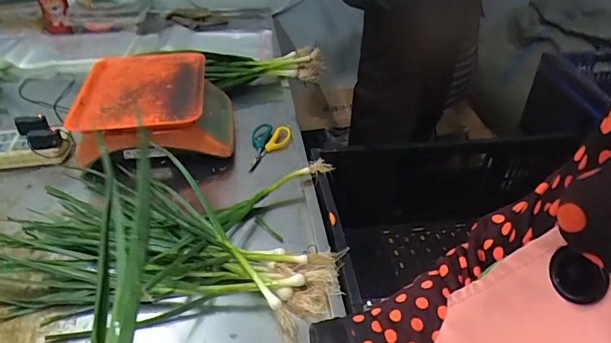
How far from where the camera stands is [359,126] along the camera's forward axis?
1330 millimetres

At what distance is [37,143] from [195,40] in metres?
0.665

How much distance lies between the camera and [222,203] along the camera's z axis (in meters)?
0.815

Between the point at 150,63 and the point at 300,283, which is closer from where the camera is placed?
the point at 300,283

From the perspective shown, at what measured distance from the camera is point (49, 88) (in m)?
1.174

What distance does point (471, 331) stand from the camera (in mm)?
254

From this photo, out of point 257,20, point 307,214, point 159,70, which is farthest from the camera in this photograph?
point 257,20

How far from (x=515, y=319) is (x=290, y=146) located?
759 mm

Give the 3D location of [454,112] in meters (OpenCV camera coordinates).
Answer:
(0.496, -0.196, 1.509)

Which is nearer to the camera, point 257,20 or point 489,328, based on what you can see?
point 489,328

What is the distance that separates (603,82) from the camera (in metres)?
1.222

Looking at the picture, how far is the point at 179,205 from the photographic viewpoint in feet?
2.452

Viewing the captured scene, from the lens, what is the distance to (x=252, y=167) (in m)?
0.890

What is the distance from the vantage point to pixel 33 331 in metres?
0.601

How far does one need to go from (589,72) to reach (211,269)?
1106 millimetres

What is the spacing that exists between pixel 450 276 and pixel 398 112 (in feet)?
3.201

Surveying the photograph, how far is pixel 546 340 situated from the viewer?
0.646 feet

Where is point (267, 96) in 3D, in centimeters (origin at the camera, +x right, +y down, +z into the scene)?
(-9.9, -19.5, 118.5)

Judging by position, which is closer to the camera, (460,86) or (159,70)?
(159,70)

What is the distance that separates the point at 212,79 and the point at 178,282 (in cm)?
60.5

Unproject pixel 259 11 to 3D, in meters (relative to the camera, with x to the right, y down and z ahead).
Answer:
(-0.147, -0.514, 1.456)

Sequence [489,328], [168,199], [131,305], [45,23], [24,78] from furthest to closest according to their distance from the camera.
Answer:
[45,23], [24,78], [168,199], [131,305], [489,328]

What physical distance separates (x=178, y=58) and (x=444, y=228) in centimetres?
69.1
